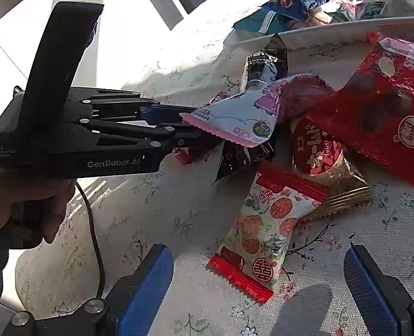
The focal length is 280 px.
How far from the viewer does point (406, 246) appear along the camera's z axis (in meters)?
0.111

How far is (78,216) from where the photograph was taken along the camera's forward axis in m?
0.321

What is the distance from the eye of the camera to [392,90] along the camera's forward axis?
129 millimetres

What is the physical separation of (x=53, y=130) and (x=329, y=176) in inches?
7.03

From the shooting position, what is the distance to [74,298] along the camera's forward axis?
24.5 cm

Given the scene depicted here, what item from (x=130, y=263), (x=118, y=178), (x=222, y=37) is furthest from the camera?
(x=222, y=37)

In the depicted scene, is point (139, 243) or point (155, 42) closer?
point (139, 243)

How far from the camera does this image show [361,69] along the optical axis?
143 millimetres

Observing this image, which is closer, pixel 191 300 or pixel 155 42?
pixel 191 300

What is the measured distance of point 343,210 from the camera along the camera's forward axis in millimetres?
144

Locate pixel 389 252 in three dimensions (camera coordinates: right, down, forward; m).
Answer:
(0.091, 0.042, 0.115)

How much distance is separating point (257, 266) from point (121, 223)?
16.8 centimetres

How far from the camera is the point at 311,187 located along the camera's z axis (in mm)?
146

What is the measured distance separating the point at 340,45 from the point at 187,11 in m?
0.605

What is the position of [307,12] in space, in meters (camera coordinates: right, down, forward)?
(0.100, -0.169, 0.255)

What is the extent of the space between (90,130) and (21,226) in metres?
0.118

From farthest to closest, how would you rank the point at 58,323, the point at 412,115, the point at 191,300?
the point at 191,300 → the point at 412,115 → the point at 58,323

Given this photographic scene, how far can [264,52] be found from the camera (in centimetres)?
24.1

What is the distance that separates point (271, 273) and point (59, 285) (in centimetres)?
25.6

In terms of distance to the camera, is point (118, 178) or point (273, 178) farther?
point (118, 178)

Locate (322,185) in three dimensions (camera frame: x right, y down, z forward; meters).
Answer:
(0.063, 0.010, 0.145)

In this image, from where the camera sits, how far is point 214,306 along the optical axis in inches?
6.02
